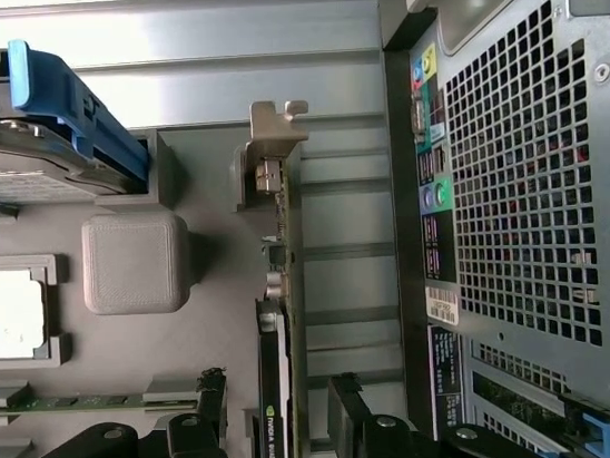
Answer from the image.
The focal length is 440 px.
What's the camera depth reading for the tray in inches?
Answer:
10.4
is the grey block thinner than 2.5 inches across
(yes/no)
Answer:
yes
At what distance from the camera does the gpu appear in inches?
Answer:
7.5
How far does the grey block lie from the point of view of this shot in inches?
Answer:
4.9
